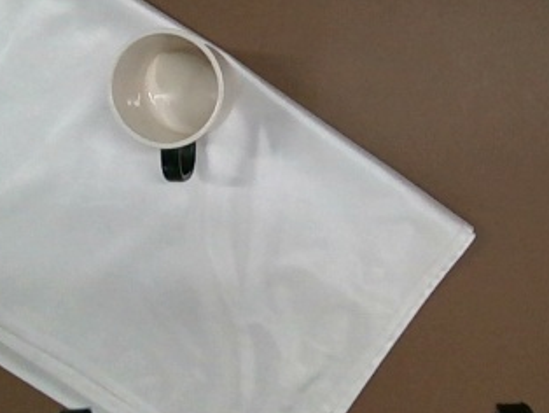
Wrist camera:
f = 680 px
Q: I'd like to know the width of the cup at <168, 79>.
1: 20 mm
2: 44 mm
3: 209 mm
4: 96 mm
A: 4
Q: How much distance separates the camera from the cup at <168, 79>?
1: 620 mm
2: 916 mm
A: 1
